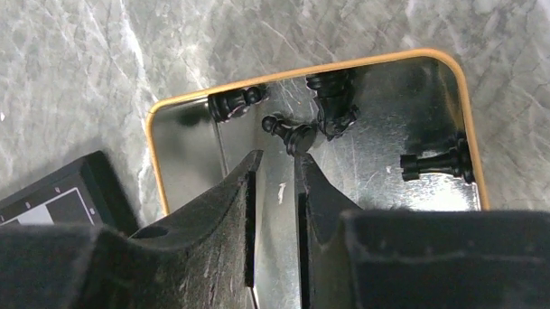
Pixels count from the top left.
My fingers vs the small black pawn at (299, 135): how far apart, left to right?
right: 0.8cm
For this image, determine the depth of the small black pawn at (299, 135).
roughly 17.8cm
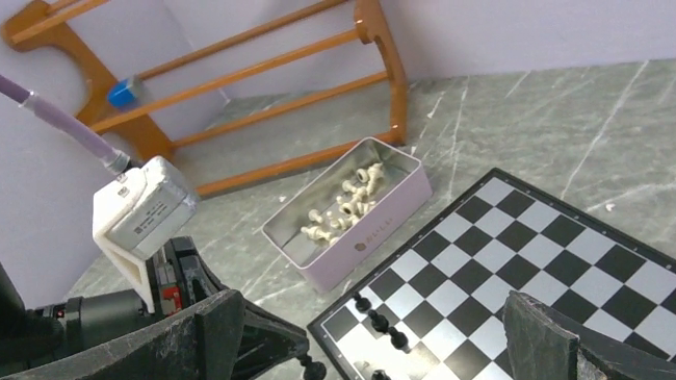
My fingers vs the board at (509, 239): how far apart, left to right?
right: 12.6cm
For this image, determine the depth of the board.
roughly 45.9cm
